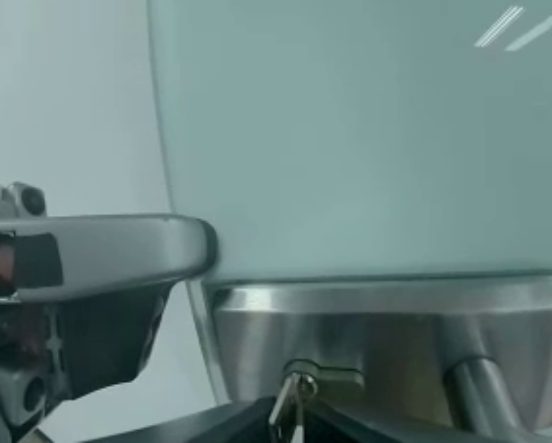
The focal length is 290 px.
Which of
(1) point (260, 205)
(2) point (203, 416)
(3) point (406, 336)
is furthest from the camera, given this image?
(1) point (260, 205)

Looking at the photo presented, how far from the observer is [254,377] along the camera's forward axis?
0.433 ft

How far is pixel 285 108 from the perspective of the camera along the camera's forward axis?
12.2 centimetres

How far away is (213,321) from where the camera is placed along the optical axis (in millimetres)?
135

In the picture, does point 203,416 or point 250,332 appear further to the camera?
point 250,332

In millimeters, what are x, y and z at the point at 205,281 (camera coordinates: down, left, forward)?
(30, 35, 143)

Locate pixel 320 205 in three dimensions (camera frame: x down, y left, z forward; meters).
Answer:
(-0.007, -0.019, 0.125)

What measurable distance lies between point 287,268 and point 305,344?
36 mm

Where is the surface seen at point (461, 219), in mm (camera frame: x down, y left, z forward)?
(-2, -76, 109)

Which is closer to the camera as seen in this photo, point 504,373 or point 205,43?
point 504,373

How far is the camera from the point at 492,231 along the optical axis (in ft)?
0.346

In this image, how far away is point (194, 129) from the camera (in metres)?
0.135

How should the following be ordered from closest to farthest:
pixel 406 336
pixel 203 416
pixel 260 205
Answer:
pixel 203 416 → pixel 406 336 → pixel 260 205

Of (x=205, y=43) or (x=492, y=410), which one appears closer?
(x=492, y=410)

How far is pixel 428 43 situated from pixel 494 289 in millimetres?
101

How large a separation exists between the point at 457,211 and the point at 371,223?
1.42 inches

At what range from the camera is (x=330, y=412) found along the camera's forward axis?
8.3cm

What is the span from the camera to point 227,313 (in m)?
0.129

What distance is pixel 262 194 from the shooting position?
5.15 inches

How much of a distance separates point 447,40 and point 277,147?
8.4cm

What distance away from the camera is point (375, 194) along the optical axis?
4.64 inches

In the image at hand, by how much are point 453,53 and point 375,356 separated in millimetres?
132

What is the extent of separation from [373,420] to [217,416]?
0.159ft
